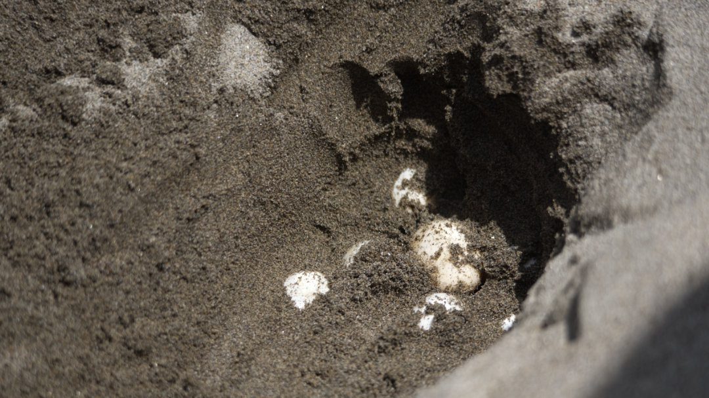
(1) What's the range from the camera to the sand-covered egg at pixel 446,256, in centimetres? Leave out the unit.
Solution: 62.2
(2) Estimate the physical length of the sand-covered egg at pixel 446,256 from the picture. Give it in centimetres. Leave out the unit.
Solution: 5.8
